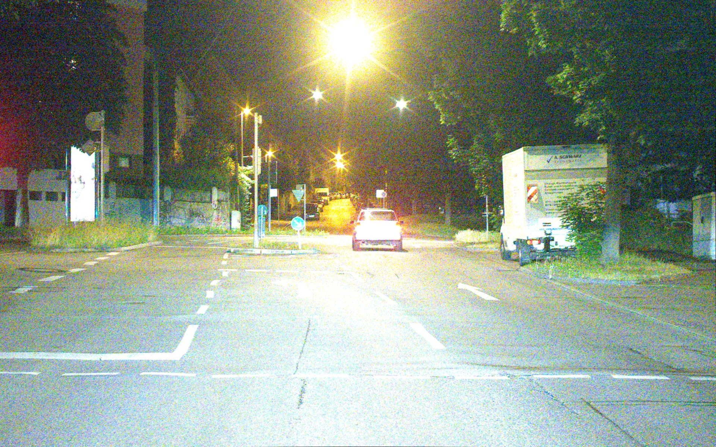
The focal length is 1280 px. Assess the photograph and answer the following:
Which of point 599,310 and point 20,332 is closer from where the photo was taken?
point 20,332

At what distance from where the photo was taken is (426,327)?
53.7ft

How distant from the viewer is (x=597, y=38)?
26983mm

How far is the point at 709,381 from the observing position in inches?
450

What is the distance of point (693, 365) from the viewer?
12978 mm

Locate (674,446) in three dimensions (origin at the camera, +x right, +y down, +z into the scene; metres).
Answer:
(2.05, 1.45, 8.22)

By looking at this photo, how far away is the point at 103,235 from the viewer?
3814 centimetres

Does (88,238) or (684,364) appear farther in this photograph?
(88,238)

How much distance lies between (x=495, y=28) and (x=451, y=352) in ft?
100.0

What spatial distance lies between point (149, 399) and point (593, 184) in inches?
901

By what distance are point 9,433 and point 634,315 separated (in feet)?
39.1

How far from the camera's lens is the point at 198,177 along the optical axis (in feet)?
235

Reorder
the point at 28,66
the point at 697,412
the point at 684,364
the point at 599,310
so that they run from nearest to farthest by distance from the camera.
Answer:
the point at 697,412 → the point at 684,364 → the point at 599,310 → the point at 28,66

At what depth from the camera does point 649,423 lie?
30.3 feet

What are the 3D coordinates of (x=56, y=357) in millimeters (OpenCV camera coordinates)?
(-2985, 1369, 12749)

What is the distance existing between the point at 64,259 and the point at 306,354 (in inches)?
773

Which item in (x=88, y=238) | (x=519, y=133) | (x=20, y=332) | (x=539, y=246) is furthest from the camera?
(x=519, y=133)

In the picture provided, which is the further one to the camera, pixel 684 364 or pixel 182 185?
pixel 182 185

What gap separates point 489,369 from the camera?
477 inches

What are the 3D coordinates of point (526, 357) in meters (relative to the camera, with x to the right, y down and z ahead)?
(1.78, 1.44, 13.32)

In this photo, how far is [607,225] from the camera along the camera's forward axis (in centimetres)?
2906

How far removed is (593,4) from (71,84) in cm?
2783

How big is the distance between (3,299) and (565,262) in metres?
14.8
